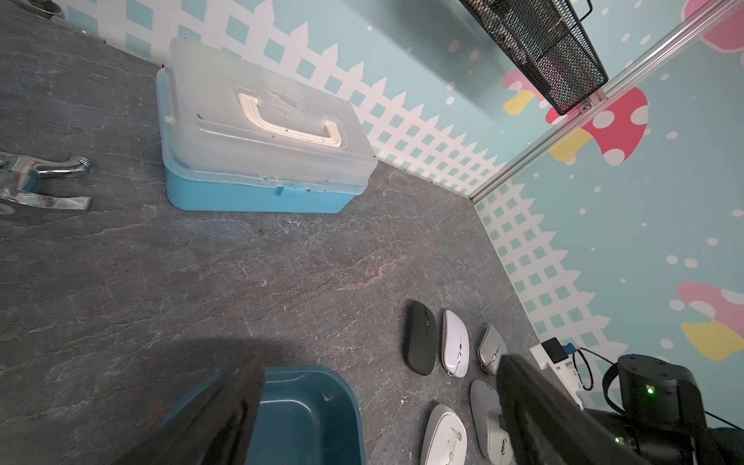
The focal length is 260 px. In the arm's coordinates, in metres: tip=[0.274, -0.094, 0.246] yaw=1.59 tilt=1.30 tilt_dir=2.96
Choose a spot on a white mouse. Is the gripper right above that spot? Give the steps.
White mouse: pixel (455, 346)
Where the gripper would land: (227, 444)
Gap right in the image ≈ 0.317 m
Gap up in the image ≈ 0.141 m
Image right, in the arm's axes = (cos(yaw), sin(yaw)) = (cos(1.59), sin(1.59)) = (-0.019, 1.000)
Image up, in the arm's axes = (-sin(yaw), cos(yaw)) = (-1.000, -0.019)
Move = gap right × image right + gap up × image up = 0.317 × (-0.019, 1.000) + 0.141 × (-1.000, -0.019) = (-0.147, 0.314) m
Target = tip + move = (0.274, -0.094) + (-0.147, 0.314) = (0.127, 0.220) m
Length of the move = √((-0.147)² + 0.314²) = 0.347 m
Lined up (within 0.02 m)? 0.347 ≥ 0.02, so no
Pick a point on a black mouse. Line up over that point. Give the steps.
Black mouse: pixel (422, 336)
Where the gripper would land: (227, 444)
Gap right in the image ≈ 0.239 m
Gap up in the image ≈ 0.138 m
Image right, in the arm's axes = (cos(yaw), sin(yaw)) = (cos(1.59), sin(1.59)) = (-0.019, 1.000)
Image up, in the arm's axes = (-sin(yaw), cos(yaw)) = (-1.000, -0.019)
Move = gap right × image right + gap up × image up = 0.239 × (-0.019, 1.000) + 0.138 × (-1.000, -0.019) = (-0.143, 0.236) m
Target = tip + move = (0.274, -0.094) + (-0.143, 0.236) = (0.131, 0.142) m
Length of the move = √((-0.143)² + 0.236²) = 0.276 m
Lined up to begin with (within 0.02 m)? 0.276 ≥ 0.02, so no
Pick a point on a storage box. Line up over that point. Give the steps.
Storage box: pixel (267, 146)
Where the gripper would land: (227, 444)
Gap right in the image ≈ -0.071 m (measured in the arm's xy plane; from this camera angle, the point appears right of the landing spot)
Gap up in the image ≈ 0.230 m
Image right, in the arm's axes = (cos(yaw), sin(yaw)) = (cos(1.59), sin(1.59)) = (-0.019, 1.000)
Image up, in the arm's axes = (-sin(yaw), cos(yaw)) = (-1.000, -0.019)
Move = gap right × image right + gap up × image up = -0.071 × (-0.019, 1.000) + 0.230 × (-1.000, -0.019) = (-0.229, -0.075) m
Target = tip + move = (0.274, -0.094) + (-0.229, -0.075) = (0.045, -0.169) m
Length of the move = √((-0.229)² + (-0.075)²) = 0.241 m
Lined up to begin with (within 0.02 m)? 0.241 ≥ 0.02, so no
